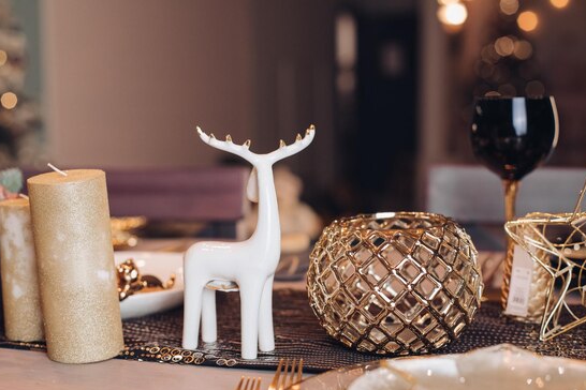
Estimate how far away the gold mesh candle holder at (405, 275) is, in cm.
74.7
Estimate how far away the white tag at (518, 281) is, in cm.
89.6
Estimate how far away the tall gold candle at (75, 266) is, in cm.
76.5
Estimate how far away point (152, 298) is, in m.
1.032
